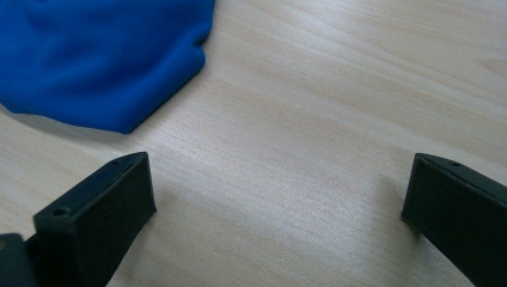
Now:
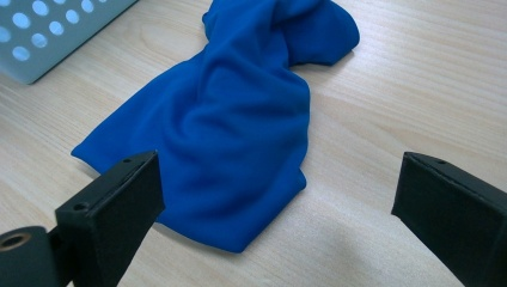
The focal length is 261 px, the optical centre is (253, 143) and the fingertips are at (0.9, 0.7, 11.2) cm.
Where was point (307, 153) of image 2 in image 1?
[212, 35]
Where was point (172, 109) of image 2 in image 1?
out of view
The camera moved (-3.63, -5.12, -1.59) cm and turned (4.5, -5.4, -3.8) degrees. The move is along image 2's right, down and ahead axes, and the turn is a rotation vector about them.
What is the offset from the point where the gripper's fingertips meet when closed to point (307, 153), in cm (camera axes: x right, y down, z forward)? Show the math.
Same point in image 1: (212, 35)
Lens distortion: small
Without the rotation = (212, 35) rotated by (-4.5, 5.4, 3.8) degrees = (244, 58)
Shift in y = 58 − 153 = -95 px
Pixels from centre = 58 − 143 = -85 px
Depth = (focal length × move down − pixels from centre × move ahead) ÷ shift = (261 × (-5.12) − (-85) × (-1.59)) ÷ (-95) = (-1336.32 − 135.15) ÷ (-95) = -1471.47 ÷ (-95) = 15.5 cm
Right of the camera = (x − centre x) × depth ÷ focal length = (307 − 253) × 15.5 ÷ 261 = 3.2 cm
Down from the camera = (y − centre y) × depth ÷ focal length = (153 − 143) × 15.5 ÷ 261 = 0.6 cm
From the fingertips = (right, down, depth) − fingertips = (3.2, 0.6, 15.5) − (0.9, 0.7, 11.2) = (2.3, -0.1, 4.3) cm
Would closing now pinch that exact spot? no
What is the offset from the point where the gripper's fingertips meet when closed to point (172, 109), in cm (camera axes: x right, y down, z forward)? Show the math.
Same point in image 1: out of view, so can't triangulate
Estimated depth ≈ 14.7 cm
Right of the camera = (x − centre x) × depth ÷ focal length = (172 − 253) × 14.7 ÷ 261 = -4.6 cm
Down from the camera = (y − centre y) × depth ÷ focal length = (109 − 143) × 14.7 ÷ 261 = -1.9 cm
From the fingertips = (right, down, depth) − fingertips = (-4.6, -1.9, 14.7) − (0.9, 0.7, 11.2) = (-5.5, -2.6, 3.5) cm
Would closing now pinch that exact spot? no
